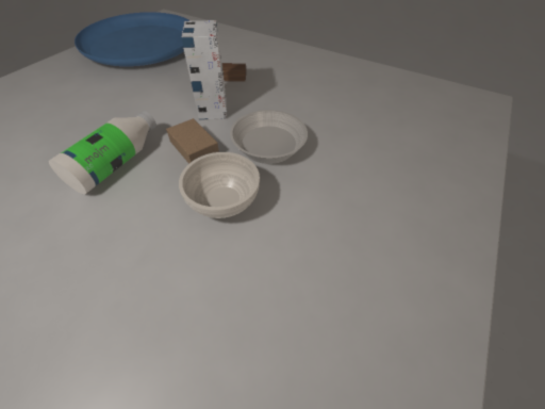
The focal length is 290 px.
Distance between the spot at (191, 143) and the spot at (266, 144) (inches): 4.6
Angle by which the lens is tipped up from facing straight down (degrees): 39
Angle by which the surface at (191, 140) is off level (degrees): 0
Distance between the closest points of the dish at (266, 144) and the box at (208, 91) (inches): 1.8
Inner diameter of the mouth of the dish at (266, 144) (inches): 4.4
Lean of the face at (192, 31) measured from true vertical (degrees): 89
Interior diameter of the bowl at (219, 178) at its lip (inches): 3.6
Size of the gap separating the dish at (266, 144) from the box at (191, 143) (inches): 0.8
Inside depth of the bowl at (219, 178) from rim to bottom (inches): 1.6
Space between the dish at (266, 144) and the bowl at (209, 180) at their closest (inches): 0.9
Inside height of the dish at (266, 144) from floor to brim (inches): 0.8
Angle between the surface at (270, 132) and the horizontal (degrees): 0
